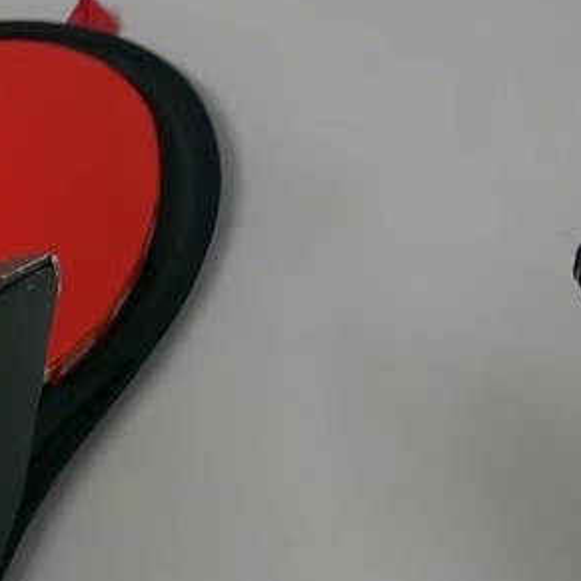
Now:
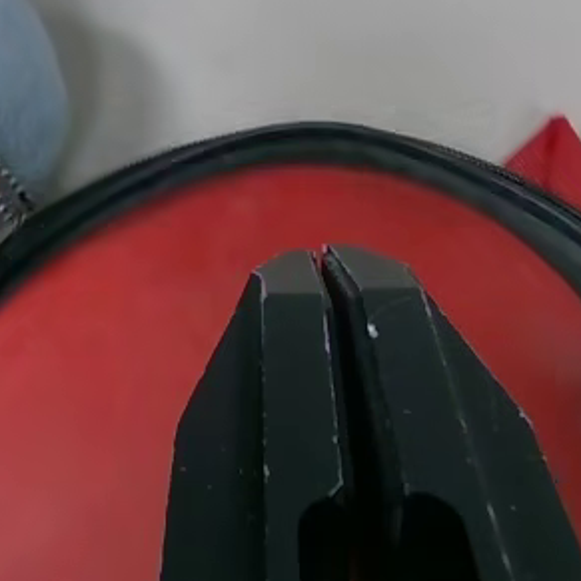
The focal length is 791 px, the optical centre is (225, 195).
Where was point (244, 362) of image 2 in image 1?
on the gripper
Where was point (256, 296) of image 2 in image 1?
on the gripper
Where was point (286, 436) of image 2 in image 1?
on the gripper
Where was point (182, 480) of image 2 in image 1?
on the gripper
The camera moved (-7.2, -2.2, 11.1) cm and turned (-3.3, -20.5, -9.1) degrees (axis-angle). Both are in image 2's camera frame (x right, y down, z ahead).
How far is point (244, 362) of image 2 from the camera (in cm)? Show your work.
In image 1: it moves with the camera, so can't triangulate
Depth by eye ≈ 7.4 cm
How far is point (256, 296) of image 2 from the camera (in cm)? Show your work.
In image 1: it moves with the camera, so can't triangulate
Depth by eye ≈ 8.2 cm
